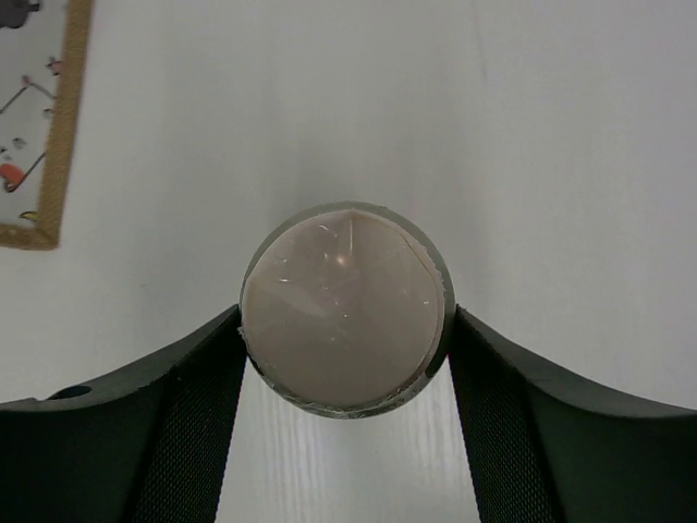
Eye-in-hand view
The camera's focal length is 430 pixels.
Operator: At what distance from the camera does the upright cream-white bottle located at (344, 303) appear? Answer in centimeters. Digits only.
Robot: 11.7
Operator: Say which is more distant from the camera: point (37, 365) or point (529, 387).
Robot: point (37, 365)
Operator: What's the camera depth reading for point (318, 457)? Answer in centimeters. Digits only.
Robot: 24.5
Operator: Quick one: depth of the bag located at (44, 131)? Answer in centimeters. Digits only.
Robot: 25.0
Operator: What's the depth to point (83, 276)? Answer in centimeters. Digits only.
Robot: 25.1
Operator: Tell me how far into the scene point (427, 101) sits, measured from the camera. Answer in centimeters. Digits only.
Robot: 26.3
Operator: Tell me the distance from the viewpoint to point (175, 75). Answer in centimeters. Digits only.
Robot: 26.2
